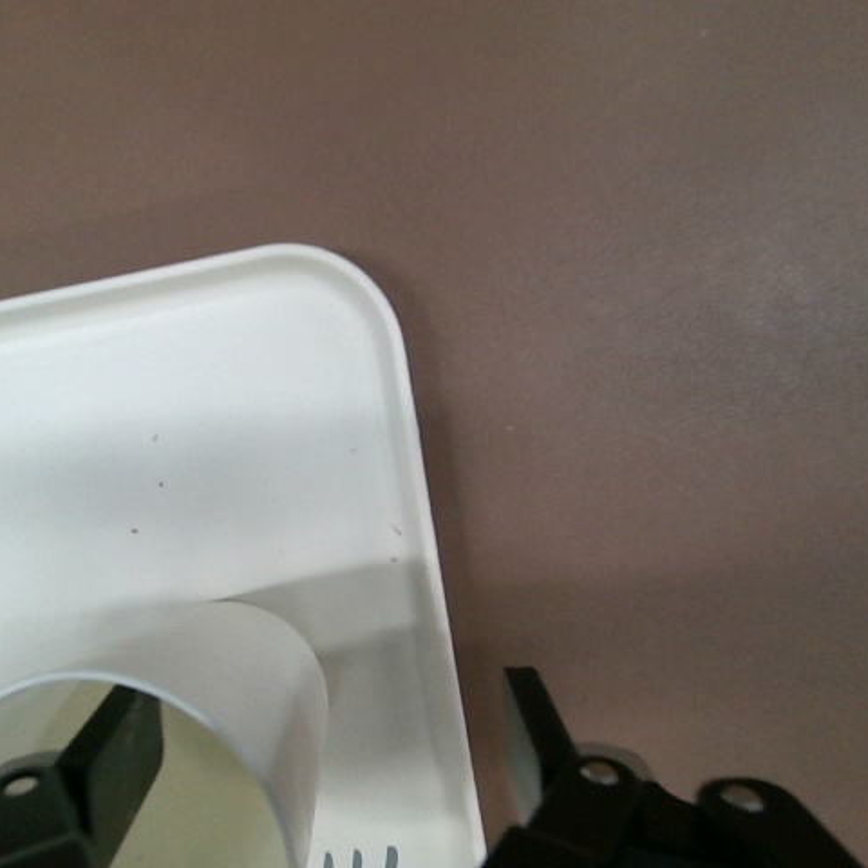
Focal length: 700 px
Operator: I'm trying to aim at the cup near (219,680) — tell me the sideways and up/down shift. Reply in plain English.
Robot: Shift it 2.3 cm to the left and 0.8 cm up.
